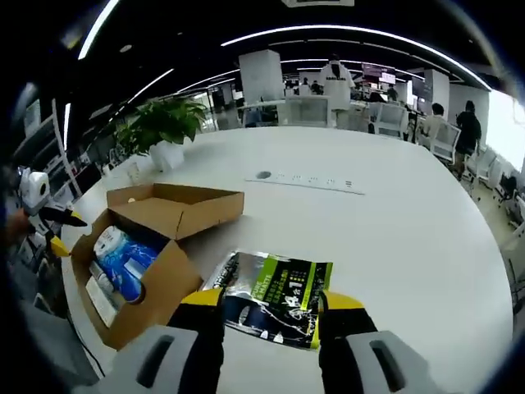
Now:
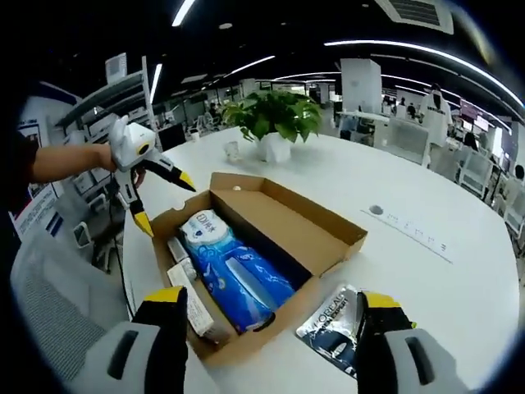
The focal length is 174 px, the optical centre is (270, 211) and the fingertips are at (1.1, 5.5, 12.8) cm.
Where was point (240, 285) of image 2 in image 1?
[130, 274]
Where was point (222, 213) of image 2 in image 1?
[121, 225]
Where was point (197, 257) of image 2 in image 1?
[105, 267]
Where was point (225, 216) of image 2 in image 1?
[123, 225]
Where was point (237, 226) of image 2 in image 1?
[131, 230]
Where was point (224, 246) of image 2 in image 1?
[122, 249]
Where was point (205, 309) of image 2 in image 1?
[111, 305]
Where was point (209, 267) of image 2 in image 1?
[113, 271]
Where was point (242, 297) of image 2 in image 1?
[131, 283]
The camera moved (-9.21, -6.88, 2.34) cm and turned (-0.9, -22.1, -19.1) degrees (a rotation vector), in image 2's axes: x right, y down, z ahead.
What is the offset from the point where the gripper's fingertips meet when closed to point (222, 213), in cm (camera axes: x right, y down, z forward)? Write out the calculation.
Match in image 1: (121, 225)
Lens distortion: too large to triangulate
Depth ~ 33.7 cm
Right of the camera ~ -9.6 cm
Down from the camera ~ 0.4 cm
Offset = (right, down, depth) - fingertips = (-9.6, 0.4, 33.7) - (1.1, 5.5, 12.8) = (-10.7, -5.1, 20.9) cm
If I closed now, would that point be between the fingertips? no
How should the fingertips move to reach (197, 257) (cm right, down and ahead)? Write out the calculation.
Match in image 1: (105, 267)
Lens distortion: too large to triangulate
Depth ~ 26.5 cm
Right of the camera ~ -12.3 cm
Down from the camera ~ 7.7 cm
Offset = (right, down, depth) - fingertips = (-12.3, 7.7, 26.5) - (1.1, 5.5, 12.8) = (-13.4, 2.2, 13.7) cm
If I closed now, would that point be between the fingertips? no
